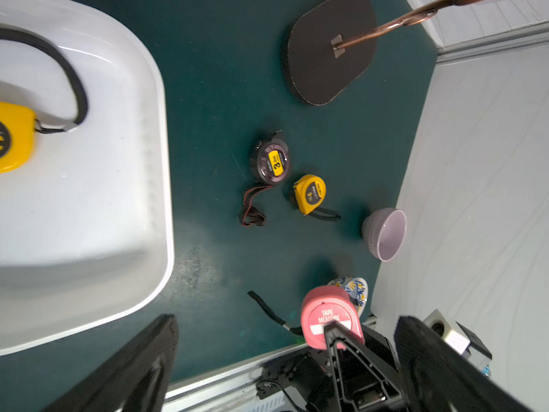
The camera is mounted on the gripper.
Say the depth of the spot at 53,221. Approximately 24 cm.
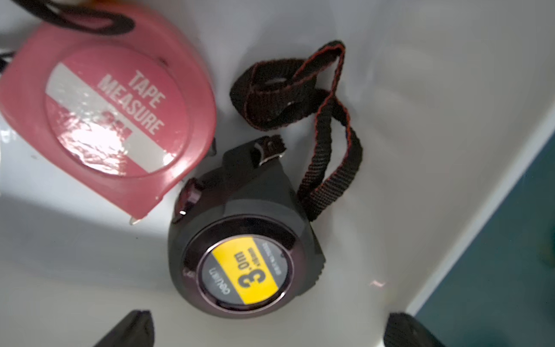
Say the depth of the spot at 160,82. Approximately 9 cm.
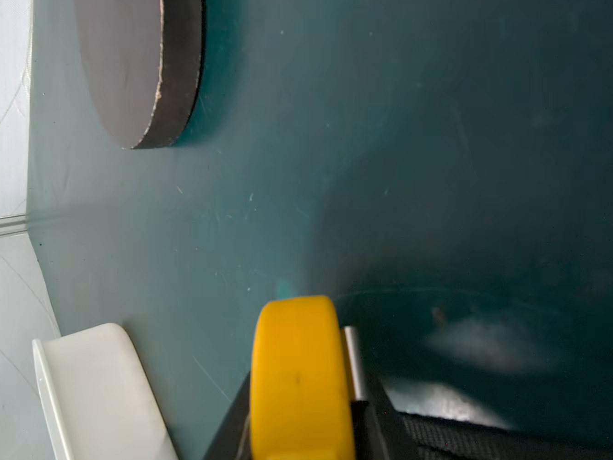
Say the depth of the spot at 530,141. Approximately 7 cm.
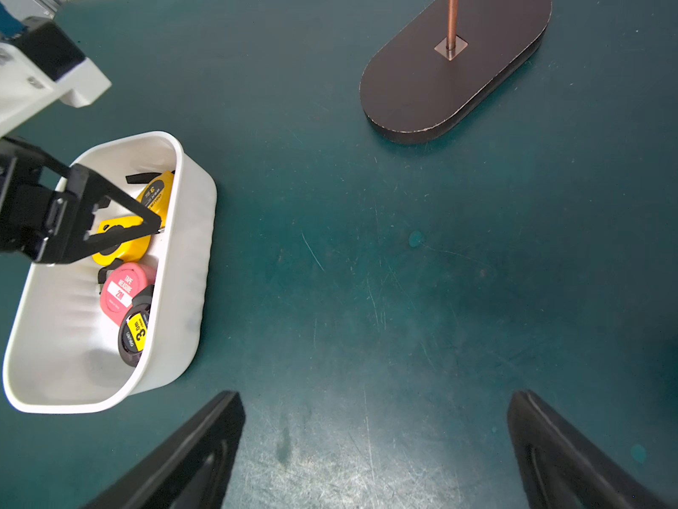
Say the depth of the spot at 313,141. Approximately 34 cm.
